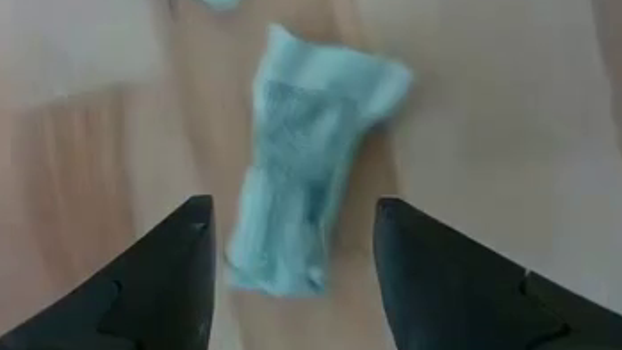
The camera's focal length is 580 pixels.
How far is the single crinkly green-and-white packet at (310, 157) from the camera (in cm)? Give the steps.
Physical size ≈ 5.5 cm
Opposite edges: (271, 293), (343, 47)
Size in pixels = √((343 - 271)² + (293 - 47)²) = 256 px
Distance = focal length · physical size / size in pixels = 580 · 5.5 / 256 = 12.5 cm
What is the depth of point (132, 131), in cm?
13.2
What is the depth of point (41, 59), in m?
0.134
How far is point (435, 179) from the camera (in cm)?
12.1
